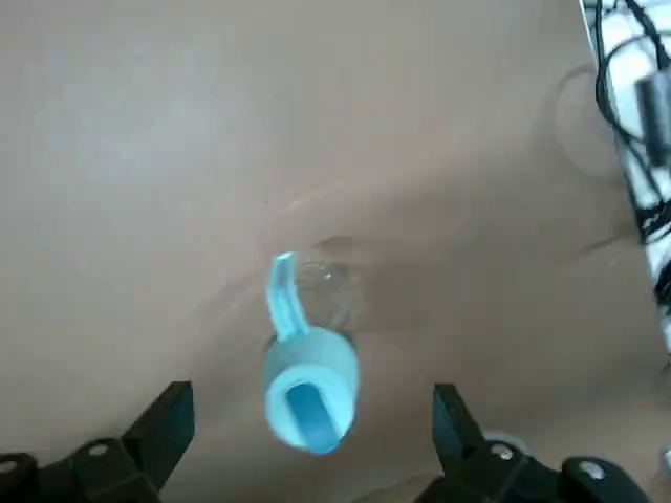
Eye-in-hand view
Along the approach axis only, how far from the fingertips to the bottle at (310, 366)?
Options: 9 cm | 15 cm
Answer: 9 cm
L/R offset to the bottle at (310, 366) from the tips? Round it.
Answer: Left 1 cm.
